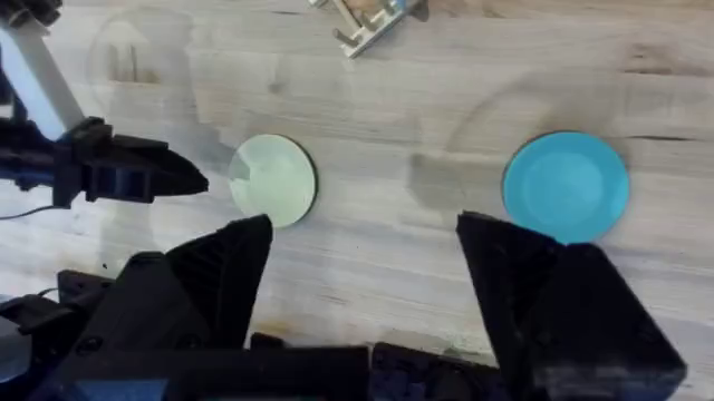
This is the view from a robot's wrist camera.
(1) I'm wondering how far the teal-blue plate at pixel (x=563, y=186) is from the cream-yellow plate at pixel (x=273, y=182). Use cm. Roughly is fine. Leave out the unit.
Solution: 33
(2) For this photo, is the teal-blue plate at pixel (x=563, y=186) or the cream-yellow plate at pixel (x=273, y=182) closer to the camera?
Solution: teal-blue plate
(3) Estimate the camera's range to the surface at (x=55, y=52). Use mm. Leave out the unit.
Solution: 558
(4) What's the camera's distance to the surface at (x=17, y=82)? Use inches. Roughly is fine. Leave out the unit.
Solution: 13
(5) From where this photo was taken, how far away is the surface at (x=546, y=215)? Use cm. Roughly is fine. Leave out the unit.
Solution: 42
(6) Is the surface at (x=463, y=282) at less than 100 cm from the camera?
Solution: yes
